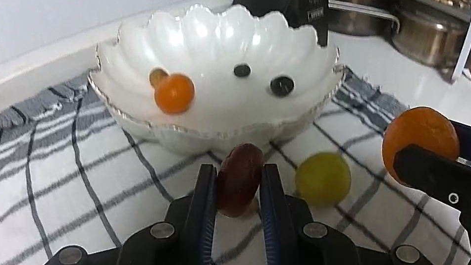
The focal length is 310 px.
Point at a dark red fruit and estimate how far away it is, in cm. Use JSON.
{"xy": [239, 178], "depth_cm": 11.4}
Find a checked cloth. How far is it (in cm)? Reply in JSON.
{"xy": [9, 180], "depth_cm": 24.7}
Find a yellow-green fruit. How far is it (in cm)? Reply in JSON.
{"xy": [323, 179], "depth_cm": 23.3}
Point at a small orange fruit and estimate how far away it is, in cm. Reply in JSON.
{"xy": [175, 94], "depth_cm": 32.0}
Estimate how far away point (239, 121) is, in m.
0.336
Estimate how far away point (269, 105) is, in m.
0.359
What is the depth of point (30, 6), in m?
0.325
